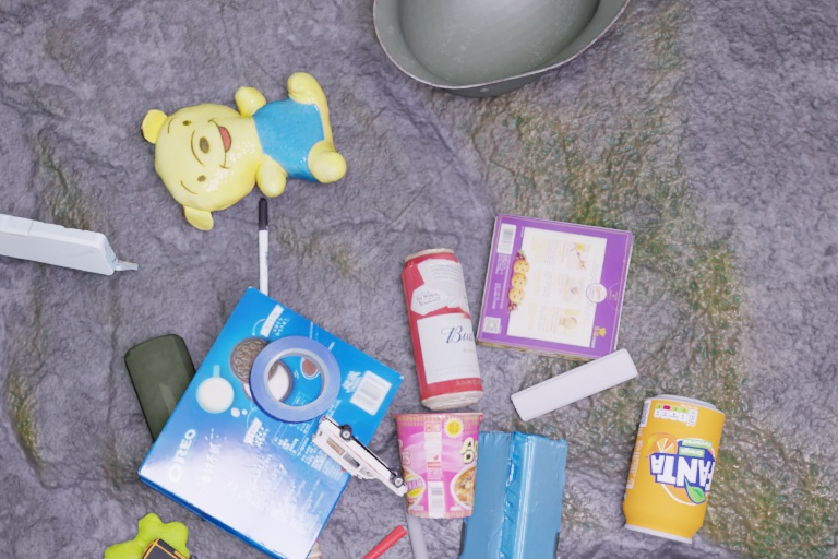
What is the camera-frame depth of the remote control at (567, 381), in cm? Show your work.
Opposite edges: (515, 408), (633, 361)
Actual size across the view: about 13.5 cm
Size in pixels = sqrt((633 - 515)^2 + (408 - 361)^2) = 127 px
Focal length: about 1000 px
Depth = focal length * actual size / size in pixels = 1000 * 13.5 / 127 = 106.3 cm
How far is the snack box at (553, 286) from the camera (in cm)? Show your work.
Opposite edges: (485, 277), (622, 297)
Actual size across the view: about 15.1 cm
Size in pixels = sqrt((622 - 485)^2 + (297 - 277)^2) = 138 px
Depth = focal length * actual size / size in pixels = 1000 * 15.1 / 138 = 109.4 cm
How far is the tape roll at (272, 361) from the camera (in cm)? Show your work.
Opposite edges: (249, 379), (341, 379)
Actual size across the view: about 9.5 cm
Size in pixels = 341 - 249 = 92 px
Depth = focal length * actual size / size in pixels = 1000 * 9.5 / 92 = 103.3 cm
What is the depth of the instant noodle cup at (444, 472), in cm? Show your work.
Opposite edges: (438, 412), (438, 518)
Actual size across the view: about 11.2 cm
Size in pixels = 518 - 412 = 106 px
Depth = focal length * actual size / size in pixels = 1000 * 11.2 / 106 = 105.7 cm
